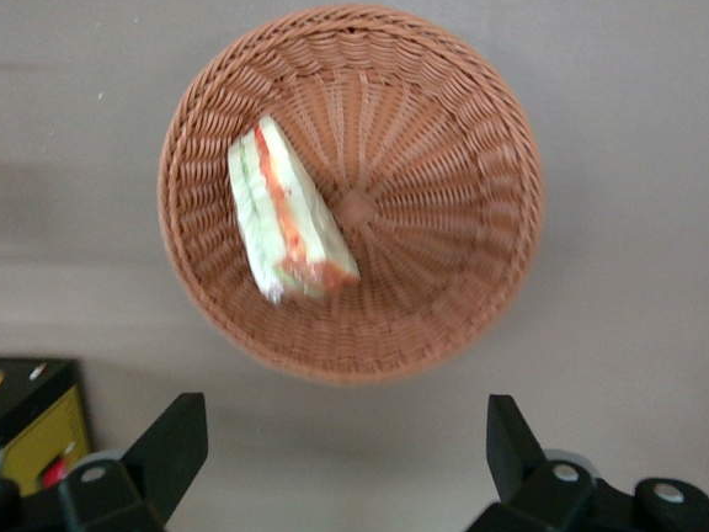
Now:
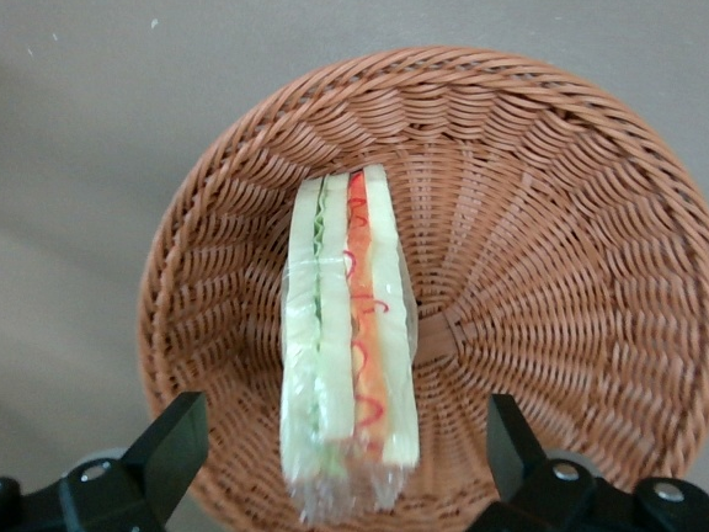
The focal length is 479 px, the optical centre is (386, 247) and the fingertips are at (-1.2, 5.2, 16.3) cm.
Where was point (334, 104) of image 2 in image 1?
[214, 92]
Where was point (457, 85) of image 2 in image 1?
[277, 45]
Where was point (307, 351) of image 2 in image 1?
[254, 231]
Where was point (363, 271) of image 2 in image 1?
[273, 179]
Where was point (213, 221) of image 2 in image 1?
[187, 195]
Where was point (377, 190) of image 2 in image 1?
[268, 131]
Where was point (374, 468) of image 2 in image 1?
[304, 269]
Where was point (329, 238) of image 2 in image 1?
[251, 171]
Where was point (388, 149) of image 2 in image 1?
[271, 103]
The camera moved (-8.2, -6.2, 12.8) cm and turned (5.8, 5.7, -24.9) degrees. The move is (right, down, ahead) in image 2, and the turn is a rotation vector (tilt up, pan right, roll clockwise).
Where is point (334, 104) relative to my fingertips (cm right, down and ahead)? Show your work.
Match in image 1: (214, 92)
Lens distortion: small
With the camera's turn undone = (214, 92) rotated by (-5.8, -5.7, 24.9) degrees = (239, 71)
Parallax in x = 239 − 334 = -95 px
Pixels from centre = 239 − 386 = -147 px
Depth = (focal length × move right − pixels from centre × move ahead) / parallax = (479 × (-8.2) − (-147) × 12.8) / (-95) = (-3927.8 − (-1881.6)) / (-95) = -2046.2 / (-95) = 21.5 cm
Right of the camera = (x − centre x) × depth / focal length = (334 − 386) × 21.5 / 479 = -2.3 cm
Down from the camera = (y − centre y) × depth / focal length = (104 − 247) × 21.5 / 479 = -6.4 cm
Offset = (right, down, depth) − fingertips = (-2.3, -6.4, 21.5) − (-1.2, 5.2, 16.3) = (-1.1, -11.6, 5.2) cm
Is that point where the fingertips would close? no
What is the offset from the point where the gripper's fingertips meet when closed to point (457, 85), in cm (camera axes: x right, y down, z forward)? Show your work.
Match in image 1: (277, 45)
Lens distortion: small
With the camera's turn undone = (277, 45) rotated by (-5.8, -5.7, 24.9) degrees = (317, 60)
Parallax in x = 317 − 457 = -140 px
Pixels from centre = 317 − 386 = -69 px
Depth = (focal length × move right − pixels from centre × move ahead) / parallax = (479 × (-8.2) − (-69) × 12.8) / (-140) = (-3927.8 − (-883.2)) / (-140) = -3044.6 / (-140) = 21.7 cm
Right of the camera = (x − centre x) × depth / focal length = (457 − 386) × 21.7 / 479 = 3.2 cm
Down from the camera = (y − centre y) × depth / focal length = (85 − 247) × 21.7 / 479 = -7.3 cm
Offset = (right, down, depth) − fingertips = (3.2, -7.3, 21.7) − (-1.2, 5.2, 16.3) = (4.4, -12.5, 5.4) cm
Is that point where the fingertips would close? no
